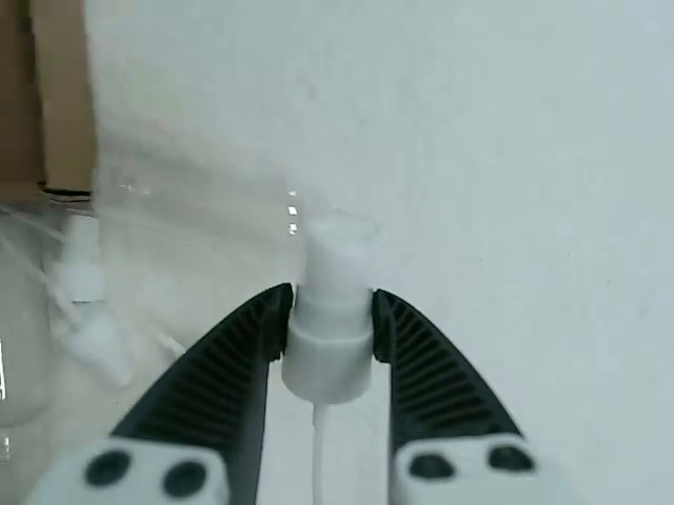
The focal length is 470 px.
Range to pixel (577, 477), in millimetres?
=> 258 mm
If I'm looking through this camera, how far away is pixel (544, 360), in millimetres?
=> 253 mm
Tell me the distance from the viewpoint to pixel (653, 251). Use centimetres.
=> 25.2 cm
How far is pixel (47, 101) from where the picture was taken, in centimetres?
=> 19.3 cm
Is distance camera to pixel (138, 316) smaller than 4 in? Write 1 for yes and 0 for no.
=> 0
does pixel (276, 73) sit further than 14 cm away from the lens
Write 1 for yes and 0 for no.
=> 1
